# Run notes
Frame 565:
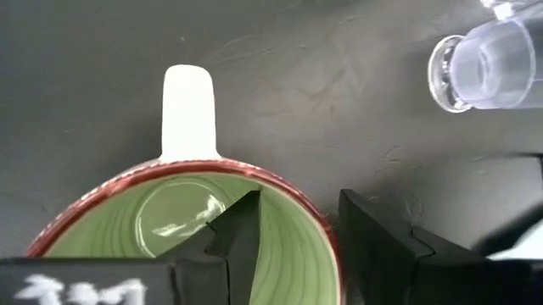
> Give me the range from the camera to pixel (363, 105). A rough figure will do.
roughly 0.21 m
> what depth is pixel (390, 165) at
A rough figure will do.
roughly 0.23 m
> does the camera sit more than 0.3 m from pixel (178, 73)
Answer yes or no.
no
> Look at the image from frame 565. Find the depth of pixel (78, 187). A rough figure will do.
roughly 0.16 m
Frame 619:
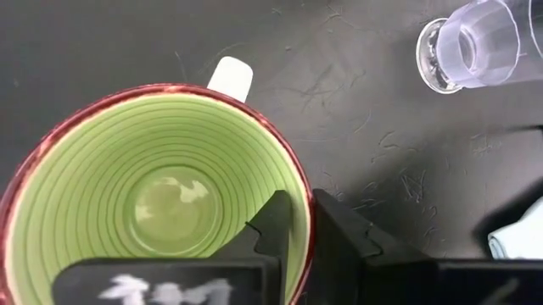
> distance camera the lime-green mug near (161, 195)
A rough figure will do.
roughly 0.13 m
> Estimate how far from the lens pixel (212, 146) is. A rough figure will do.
roughly 0.11 m
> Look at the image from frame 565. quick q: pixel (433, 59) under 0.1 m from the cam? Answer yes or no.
no
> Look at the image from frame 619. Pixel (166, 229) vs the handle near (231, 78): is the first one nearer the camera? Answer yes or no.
yes
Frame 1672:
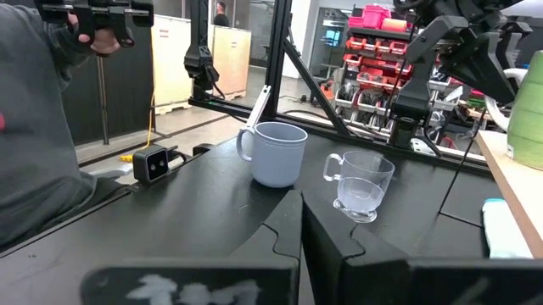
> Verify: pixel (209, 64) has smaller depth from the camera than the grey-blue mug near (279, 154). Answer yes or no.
no
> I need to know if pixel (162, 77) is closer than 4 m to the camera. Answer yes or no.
yes
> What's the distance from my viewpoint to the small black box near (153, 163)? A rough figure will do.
roughly 0.42 m
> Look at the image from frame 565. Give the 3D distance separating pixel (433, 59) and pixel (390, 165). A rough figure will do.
roughly 0.10 m
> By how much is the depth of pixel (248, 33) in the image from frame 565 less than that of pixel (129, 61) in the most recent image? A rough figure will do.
2.28 m
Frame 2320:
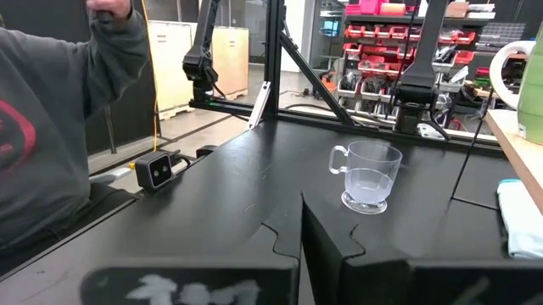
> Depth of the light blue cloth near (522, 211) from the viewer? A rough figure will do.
roughly 0.38 m
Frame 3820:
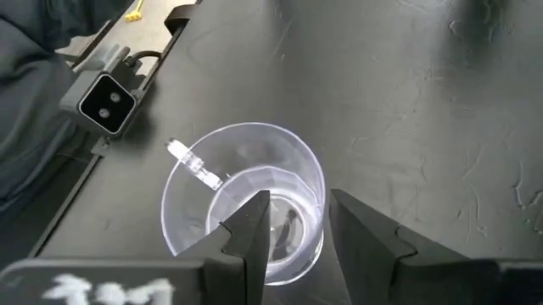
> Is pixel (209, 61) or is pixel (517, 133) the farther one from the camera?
pixel (209, 61)
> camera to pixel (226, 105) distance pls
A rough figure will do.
roughly 0.25 m
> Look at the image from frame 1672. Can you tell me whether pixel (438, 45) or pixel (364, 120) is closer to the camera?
pixel (438, 45)
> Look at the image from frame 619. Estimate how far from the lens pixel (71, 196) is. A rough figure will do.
roughly 0.09 m
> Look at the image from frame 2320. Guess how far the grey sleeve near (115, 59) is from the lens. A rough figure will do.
roughly 0.55 m
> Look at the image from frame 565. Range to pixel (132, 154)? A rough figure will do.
roughly 0.17 m
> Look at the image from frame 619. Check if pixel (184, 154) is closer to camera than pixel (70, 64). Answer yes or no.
yes
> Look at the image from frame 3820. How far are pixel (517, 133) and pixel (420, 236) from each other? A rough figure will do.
roughly 0.18 m
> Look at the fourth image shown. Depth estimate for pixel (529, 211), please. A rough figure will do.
roughly 0.38 m
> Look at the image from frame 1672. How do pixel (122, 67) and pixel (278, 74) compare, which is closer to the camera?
pixel (278, 74)
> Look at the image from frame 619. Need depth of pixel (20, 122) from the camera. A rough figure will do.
roughly 0.16 m
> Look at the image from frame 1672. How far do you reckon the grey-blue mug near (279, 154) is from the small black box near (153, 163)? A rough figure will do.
roughly 0.19 m
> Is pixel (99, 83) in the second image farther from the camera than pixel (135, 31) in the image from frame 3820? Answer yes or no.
no
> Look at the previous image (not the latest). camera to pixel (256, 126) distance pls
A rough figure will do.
roughly 0.71 m
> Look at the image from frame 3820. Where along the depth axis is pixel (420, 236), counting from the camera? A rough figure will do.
roughly 0.07 m
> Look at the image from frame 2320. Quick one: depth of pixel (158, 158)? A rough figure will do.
roughly 0.42 m
